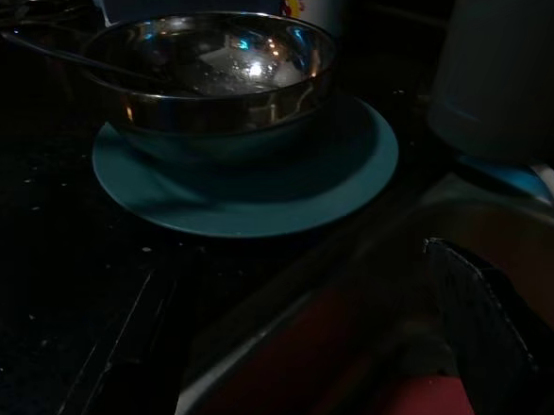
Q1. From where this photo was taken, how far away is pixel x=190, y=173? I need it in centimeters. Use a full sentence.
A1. From the lens, pixel x=190, y=173 is about 24.9 centimeters away.

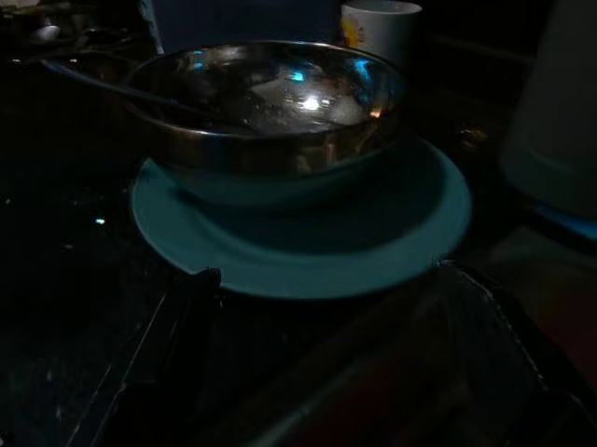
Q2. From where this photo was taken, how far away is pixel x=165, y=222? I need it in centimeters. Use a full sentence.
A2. From the lens, pixel x=165, y=222 is about 21.6 centimeters away.

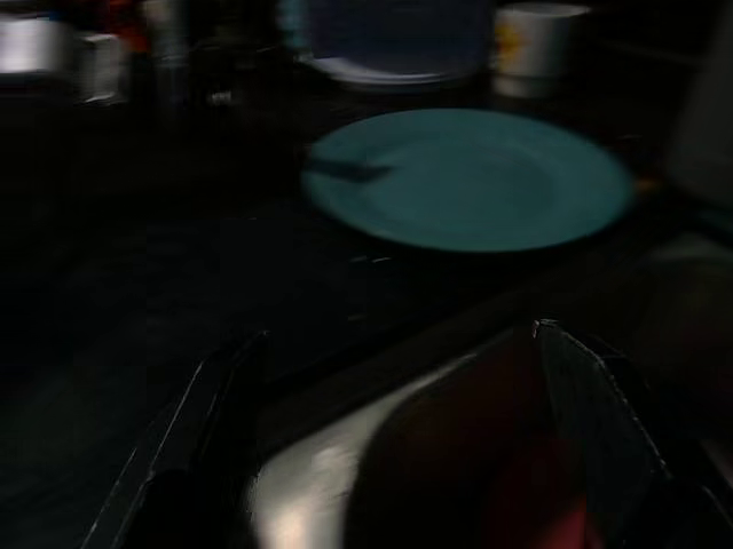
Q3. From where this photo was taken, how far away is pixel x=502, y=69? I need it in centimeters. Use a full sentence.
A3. From the lens, pixel x=502, y=69 is about 50.6 centimeters away.

